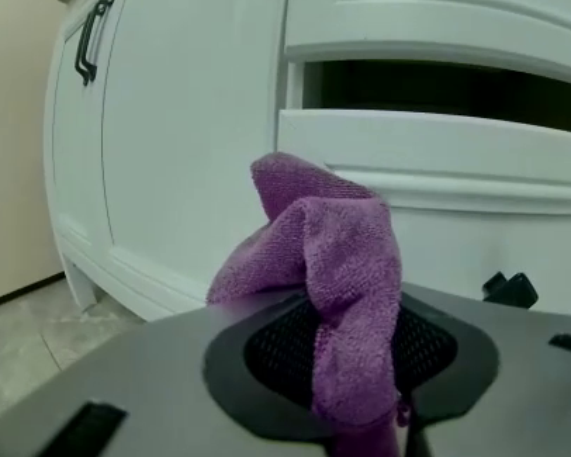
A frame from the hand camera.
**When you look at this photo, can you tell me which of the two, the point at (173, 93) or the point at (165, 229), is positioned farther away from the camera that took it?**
the point at (165, 229)

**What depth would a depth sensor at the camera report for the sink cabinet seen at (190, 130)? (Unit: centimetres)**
14.4 centimeters

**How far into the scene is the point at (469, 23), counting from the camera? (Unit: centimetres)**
4.6 centimeters

